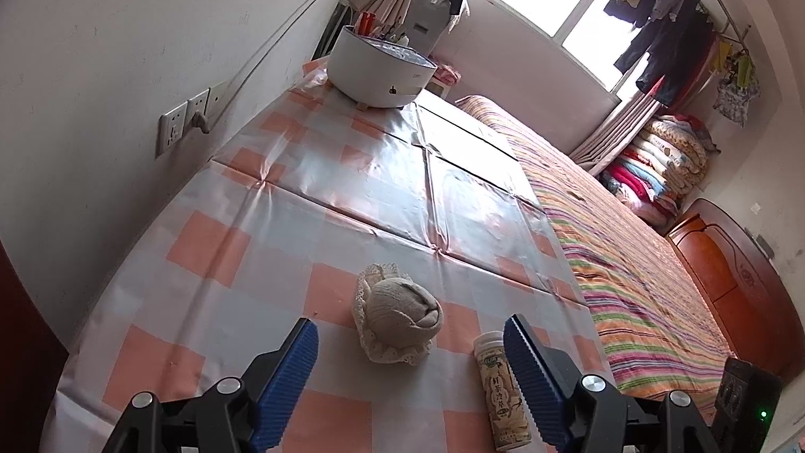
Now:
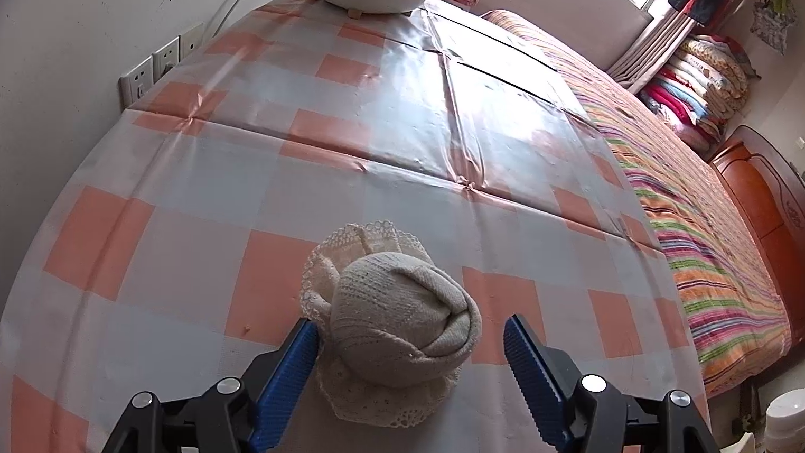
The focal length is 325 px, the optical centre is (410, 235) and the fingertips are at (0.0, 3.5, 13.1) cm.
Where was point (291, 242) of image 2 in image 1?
[338, 271]
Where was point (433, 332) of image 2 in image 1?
[420, 314]
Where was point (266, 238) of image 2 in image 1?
[323, 267]
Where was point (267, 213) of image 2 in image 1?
[321, 252]
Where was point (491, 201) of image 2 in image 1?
[452, 261]
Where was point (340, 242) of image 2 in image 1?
[369, 273]
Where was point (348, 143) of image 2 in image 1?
[365, 216]
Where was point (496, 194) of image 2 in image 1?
[455, 257]
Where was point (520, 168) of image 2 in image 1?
[473, 242]
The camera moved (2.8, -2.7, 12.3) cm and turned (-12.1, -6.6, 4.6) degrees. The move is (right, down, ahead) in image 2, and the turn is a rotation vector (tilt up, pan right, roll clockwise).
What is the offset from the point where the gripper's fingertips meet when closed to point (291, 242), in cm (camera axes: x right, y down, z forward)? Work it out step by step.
Match in image 1: (338, 271)
Lens distortion: small
Corrected for the turn = (338, 271) rotated by (12.1, 6.6, -4.6) degrees = (377, 206)
Disparity in x = 377 − 291 = 86 px
Pixels from centre = 377 − 410 = -33 px
Depth = (focal length × move right − pixels from centre × move ahead) / disparity = (325 × 2.8 − (-33) × 12.3) / 86 = (910 − (-405.9)) / 86 = 1315.9 / 86 = 15.3 cm
Right of the camera ≈ -5.9 cm
Down from the camera ≈ 0.3 cm
Offset = (right, down, depth) − fingertips = (-5.9, 0.3, 15.3) − (0.0, 3.5, 13.1) = (-5.9, -3.2, 2.2) cm
Between the fingers? no
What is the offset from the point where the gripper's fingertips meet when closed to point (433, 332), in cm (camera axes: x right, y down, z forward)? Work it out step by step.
Match in image 1: (420, 314)
Lens distortion: small
Corrected for the turn = (420, 314) rotated by (12.1, 6.6, -4.6) degrees = (461, 242)
Disparity in y = 242 − 332 = -90 px
Pixels from centre = 242 − 235 = 7 px
Depth = (focal length × move down − pixels from centre × move ahead) / disparity = (325 × (-2.7) − 7 × 12.3) / (-90) = (-877.5 − 86.1) / (-90) = -963.6 / (-90) = 10.7 cm
Right of the camera = (x − centre x) × depth / focal length = (433 − 410) × 10.7 / 325 = 0.8 cm
Down from the camera = (y − centre y) × depth / focal length = (332 − 235) × 10.7 / 325 = 3.2 cm
Offset = (right, down, depth) − fingertips = (0.8, 3.2, 10.7) − (0.0, 3.5, 13.1) = (0.8, -0.3, -2.4) cm
Between the fingers? yes
